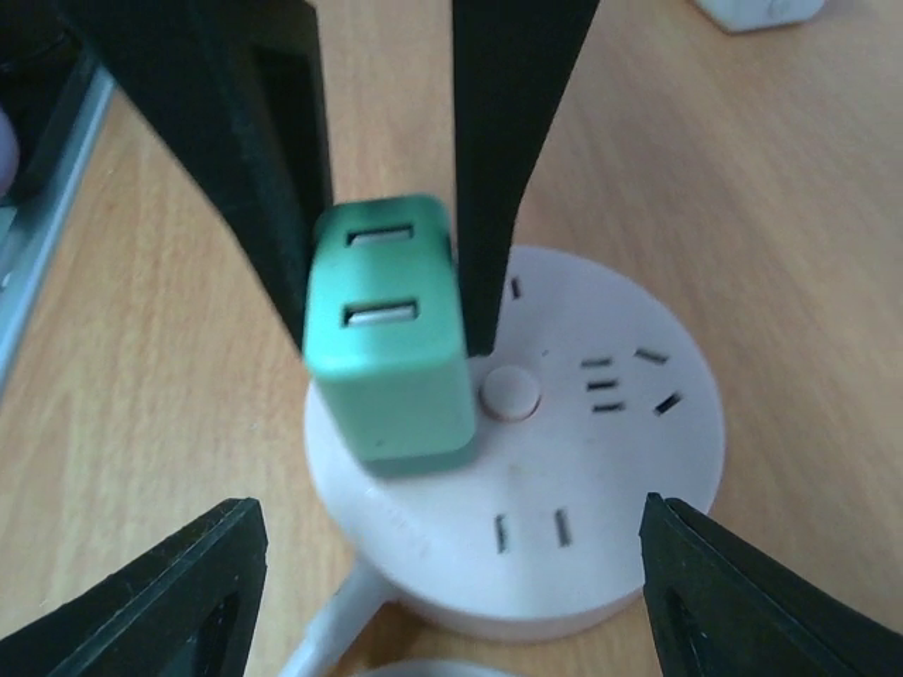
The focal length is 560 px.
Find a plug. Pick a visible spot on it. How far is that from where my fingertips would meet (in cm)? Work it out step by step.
Where the fingertips would meet: at (451, 531), depth ~ 9.5 cm
Plug: at (388, 353), depth ~ 8.6 cm
Forward = object depth - fingertip depth = 8.6 - 9.5 = -0.9 cm
Right of the fingertips ~ -1.0 cm
Down from the fingertips ~ -3.1 cm
Straight-line distance = sqrt(forward**2 + right**2 + down**2) = sqrt((-0.9)**2 + (-1.0)**2 + (-3.1)**2) = 3.4 cm
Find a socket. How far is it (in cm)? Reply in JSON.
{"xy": [579, 480], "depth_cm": 11.8}
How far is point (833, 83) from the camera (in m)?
0.26
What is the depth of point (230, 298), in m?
0.19
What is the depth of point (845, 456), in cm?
15.5
